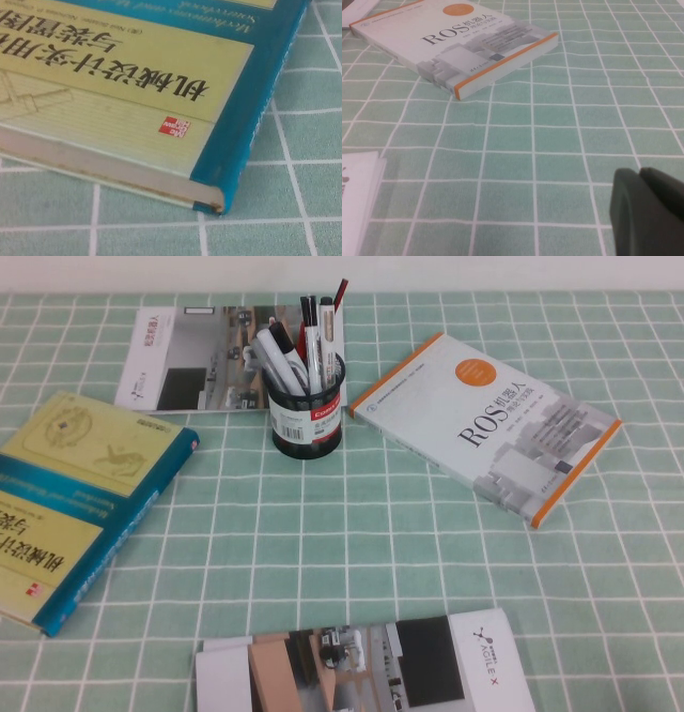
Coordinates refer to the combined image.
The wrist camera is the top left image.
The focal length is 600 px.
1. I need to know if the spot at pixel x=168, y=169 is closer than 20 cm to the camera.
no
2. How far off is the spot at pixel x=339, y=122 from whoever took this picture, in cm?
About 32.0 cm.
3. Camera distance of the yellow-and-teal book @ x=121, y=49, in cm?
It's about 33.5 cm away.
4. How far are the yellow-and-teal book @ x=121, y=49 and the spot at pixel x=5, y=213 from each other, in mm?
Around 114 mm.
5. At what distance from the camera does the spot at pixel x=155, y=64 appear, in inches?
Its depth is about 12.8 in.
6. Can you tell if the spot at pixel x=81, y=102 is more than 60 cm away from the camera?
no
